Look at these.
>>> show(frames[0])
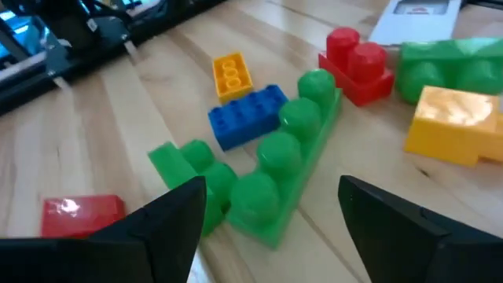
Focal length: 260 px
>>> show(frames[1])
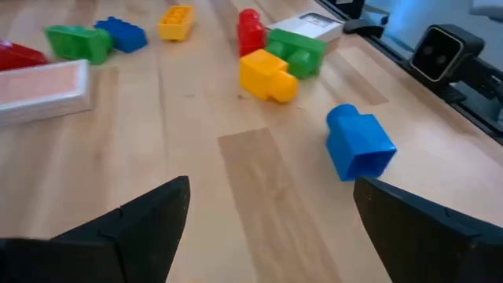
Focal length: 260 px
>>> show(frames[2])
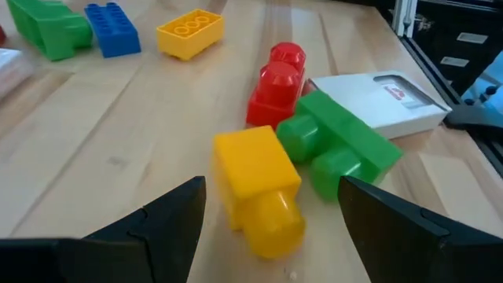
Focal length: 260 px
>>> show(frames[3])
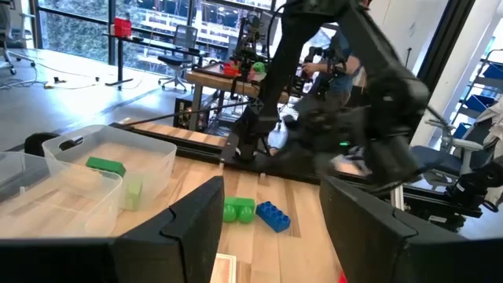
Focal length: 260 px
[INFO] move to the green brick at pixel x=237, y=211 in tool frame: Left 39 mm; down 220 mm; forward 299 mm
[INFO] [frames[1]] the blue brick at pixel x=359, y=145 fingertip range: 91 mm
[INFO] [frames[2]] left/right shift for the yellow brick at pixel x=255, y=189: Left 9 mm
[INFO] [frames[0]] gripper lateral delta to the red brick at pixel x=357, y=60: Right 68 mm
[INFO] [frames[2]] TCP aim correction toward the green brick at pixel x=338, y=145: Right 36 mm; up 7 mm
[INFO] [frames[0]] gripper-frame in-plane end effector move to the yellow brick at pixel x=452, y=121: Right 101 mm; up 19 mm
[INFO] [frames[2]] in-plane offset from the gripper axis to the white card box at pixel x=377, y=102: Right 79 mm; up 21 mm
